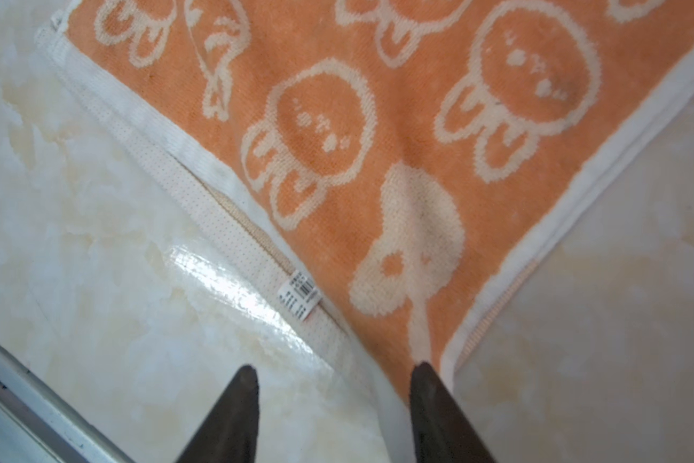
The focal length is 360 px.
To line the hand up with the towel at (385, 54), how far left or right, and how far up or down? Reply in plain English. The planar move that aligns the end effector with the towel is 2.3 cm to the right and 6.5 cm up.
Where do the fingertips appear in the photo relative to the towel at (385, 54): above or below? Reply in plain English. The fingertips appear below the towel at (385, 54) in the photo.
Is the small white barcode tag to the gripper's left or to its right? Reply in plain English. With the gripper as reference, the small white barcode tag sits to the left.
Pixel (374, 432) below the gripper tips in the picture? Yes.
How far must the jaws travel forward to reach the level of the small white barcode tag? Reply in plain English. The fingertips would draw level with the small white barcode tag after a forward move of 5.4 cm.
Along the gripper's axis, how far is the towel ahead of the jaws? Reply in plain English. Moving straight along its axis, the tool tip reaches the level of the towel after 8.5 cm.
